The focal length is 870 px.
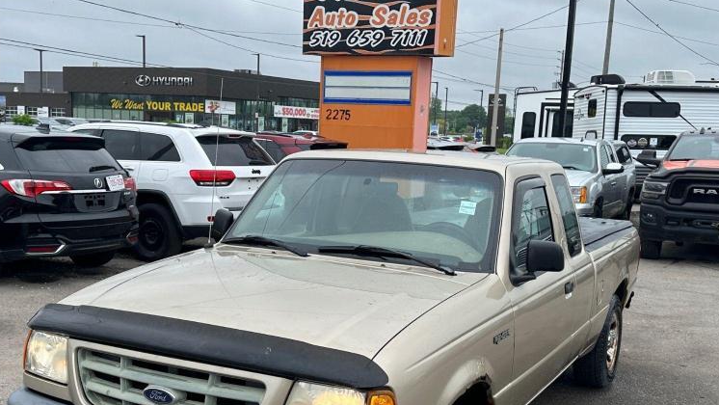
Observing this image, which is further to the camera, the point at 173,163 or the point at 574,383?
the point at 173,163

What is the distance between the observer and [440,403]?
10.3ft

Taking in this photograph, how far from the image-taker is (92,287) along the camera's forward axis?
3.75 m

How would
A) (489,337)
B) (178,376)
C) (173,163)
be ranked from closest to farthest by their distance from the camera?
(178,376) → (489,337) → (173,163)

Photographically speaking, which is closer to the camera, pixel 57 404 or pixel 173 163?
pixel 57 404

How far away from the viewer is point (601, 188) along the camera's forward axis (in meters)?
14.4

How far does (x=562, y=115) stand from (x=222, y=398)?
791 inches

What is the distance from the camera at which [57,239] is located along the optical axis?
348 inches

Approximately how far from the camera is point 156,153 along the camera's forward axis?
11039 mm

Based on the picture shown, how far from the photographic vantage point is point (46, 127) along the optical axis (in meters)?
9.74

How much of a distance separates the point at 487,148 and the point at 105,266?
6.09 meters

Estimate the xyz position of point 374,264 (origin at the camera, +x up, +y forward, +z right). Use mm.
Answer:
(-291, 4043, 69)

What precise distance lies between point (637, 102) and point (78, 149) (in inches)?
551

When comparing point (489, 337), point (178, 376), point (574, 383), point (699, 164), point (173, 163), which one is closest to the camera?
point (178, 376)

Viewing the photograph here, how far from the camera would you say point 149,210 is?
36.2 feet

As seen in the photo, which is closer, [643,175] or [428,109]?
[428,109]

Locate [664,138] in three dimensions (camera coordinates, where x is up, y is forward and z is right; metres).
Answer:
(1.41, 19.69, 6.80)

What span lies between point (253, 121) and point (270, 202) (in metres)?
75.1

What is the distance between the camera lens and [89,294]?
3.60 meters

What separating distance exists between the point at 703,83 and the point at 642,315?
41.2ft

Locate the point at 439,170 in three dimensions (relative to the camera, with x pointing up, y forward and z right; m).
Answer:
(0.17, 4.55, 0.41)

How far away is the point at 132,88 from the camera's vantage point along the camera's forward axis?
250 feet

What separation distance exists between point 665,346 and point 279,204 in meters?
4.55
